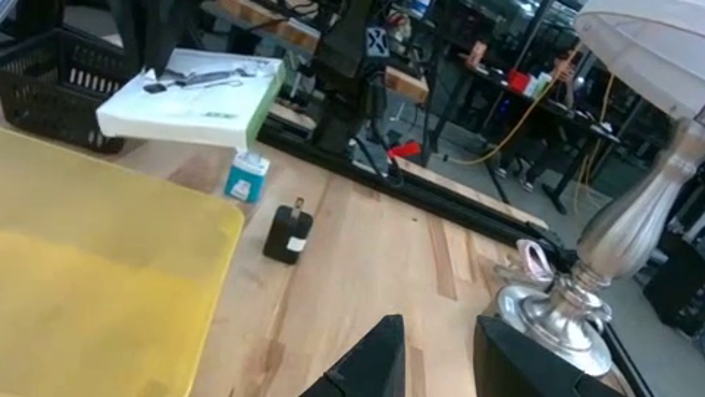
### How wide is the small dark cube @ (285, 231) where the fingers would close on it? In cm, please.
3.0 cm.

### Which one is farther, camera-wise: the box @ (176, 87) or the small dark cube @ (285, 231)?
The small dark cube.

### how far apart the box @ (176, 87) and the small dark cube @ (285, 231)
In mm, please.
142 mm.

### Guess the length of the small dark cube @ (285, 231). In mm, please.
57 mm.

